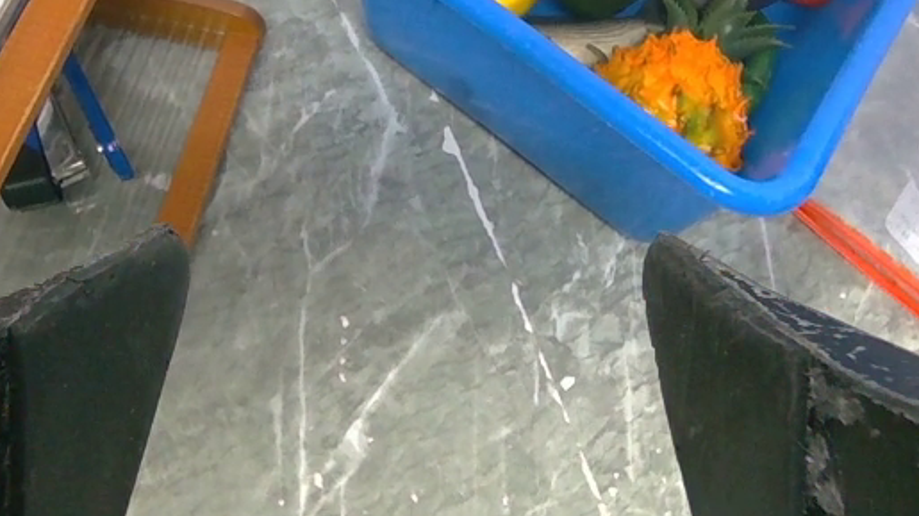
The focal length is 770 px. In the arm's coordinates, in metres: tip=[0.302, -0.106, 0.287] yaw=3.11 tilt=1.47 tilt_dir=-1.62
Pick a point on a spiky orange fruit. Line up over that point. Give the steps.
Spiky orange fruit: pixel (673, 74)
Going straight down, the gripper lands at: (330, 496)
Offset right in the picture ≈ 0.164 m
Offset up in the picture ≈ 0.204 m
Picture right, in the arm's axes = (cos(yaw), sin(yaw)) = (cos(3.11), sin(3.11)) = (-1.000, 0.032)
Picture up, in the arm's axes = (-sin(yaw), cos(yaw)) = (-0.032, -1.000)
Move = offset right * picture right + offset up * picture up = 0.164 * (-1.000, 0.032) + 0.204 * (-0.032, -1.000) = (-0.171, -0.199) m
New position = tip + move = (0.302, -0.106) + (-0.171, -0.199) = (0.131, -0.305) m
Length of the move = sqrt((-0.171)^2 + (-0.199)^2) = 0.262 m
Lined up to begin with (within 0.02 m)? 0.262 >= 0.02, so no
